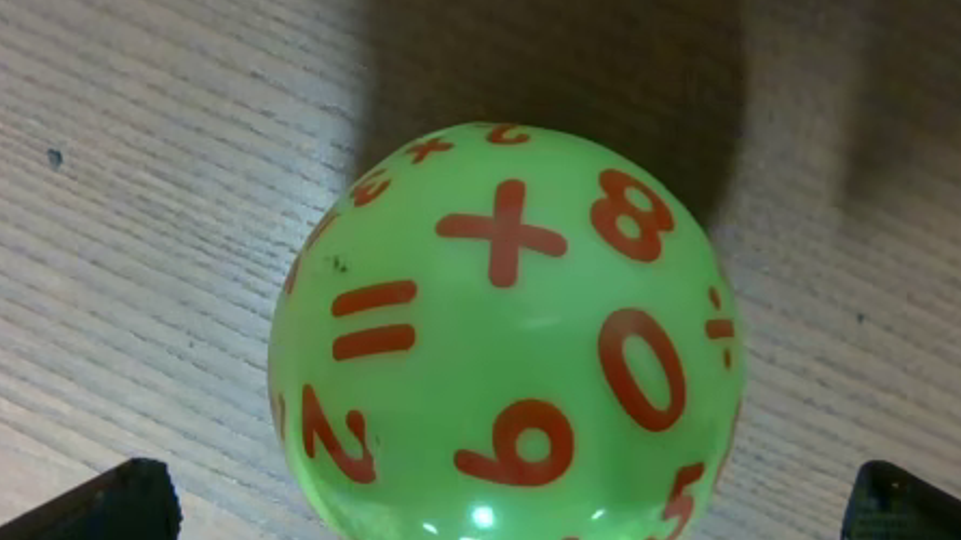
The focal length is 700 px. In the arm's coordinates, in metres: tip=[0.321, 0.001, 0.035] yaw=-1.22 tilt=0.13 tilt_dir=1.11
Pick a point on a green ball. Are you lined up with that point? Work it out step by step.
Green ball: at (504, 389)
Spot straight below the gripper: (492, 500)
Error right in the picture ≈ 0.004 m
Error up in the picture ≈ 0.027 m
Picture right, in the arm's axes = (cos(yaw), sin(yaw)) = (cos(-1.22), sin(-1.22)) = (0.344, -0.939)
Picture up, in the arm's axes = (-sin(yaw), cos(yaw)) = (0.939, 0.344)
Move = error right × picture right + error up × picture up = 0.004 × (0.344, -0.939) + 0.027 × (0.939, 0.344) = (0.027, 0.006) m
Goal = tip + move = (0.321, 0.001) + (0.027, 0.006) = (0.348, 0.007) m
Length of the move = √(0.027² + 0.006²) = 0.028 m
Lined up (within 0.02 m)? 0.028 ≥ 0.02, so no
